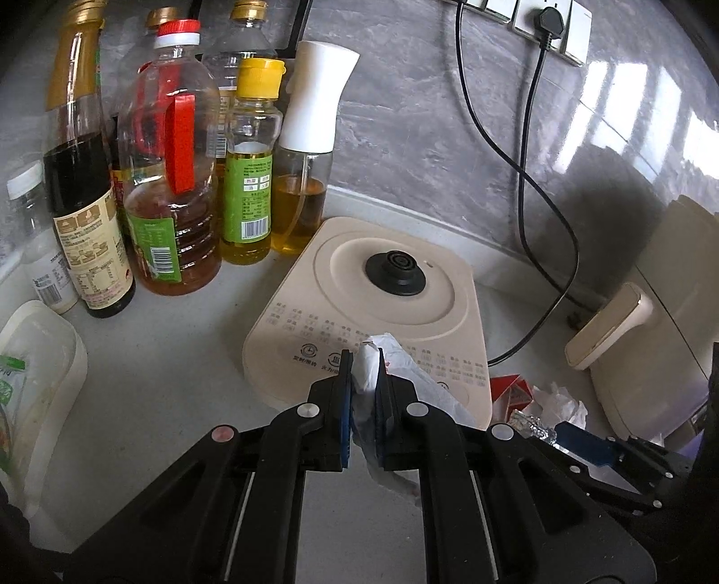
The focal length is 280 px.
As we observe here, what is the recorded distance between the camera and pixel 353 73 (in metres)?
0.220

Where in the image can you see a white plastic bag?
[422, 381]

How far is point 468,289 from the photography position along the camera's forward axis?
0.842 ft

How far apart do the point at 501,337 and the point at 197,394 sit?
0.277 m

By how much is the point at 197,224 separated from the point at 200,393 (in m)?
0.122

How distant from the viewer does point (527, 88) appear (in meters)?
0.186

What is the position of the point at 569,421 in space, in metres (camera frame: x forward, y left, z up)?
(0.165, -0.180, -0.113)

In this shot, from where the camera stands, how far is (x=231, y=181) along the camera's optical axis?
0.195 metres

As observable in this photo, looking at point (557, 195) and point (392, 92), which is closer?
point (392, 92)

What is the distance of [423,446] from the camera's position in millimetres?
66

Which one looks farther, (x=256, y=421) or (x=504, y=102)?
(x=504, y=102)

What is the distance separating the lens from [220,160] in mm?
191

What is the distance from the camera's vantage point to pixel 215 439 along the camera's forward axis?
0.207ft

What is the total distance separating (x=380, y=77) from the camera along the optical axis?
0.718 feet

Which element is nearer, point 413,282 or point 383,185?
point 413,282

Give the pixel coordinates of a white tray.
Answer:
(40,359)

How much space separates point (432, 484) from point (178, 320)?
0.210 m

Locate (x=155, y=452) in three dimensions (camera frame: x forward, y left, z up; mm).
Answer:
(110, 121, -98)

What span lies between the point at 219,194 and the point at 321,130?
0.101 metres
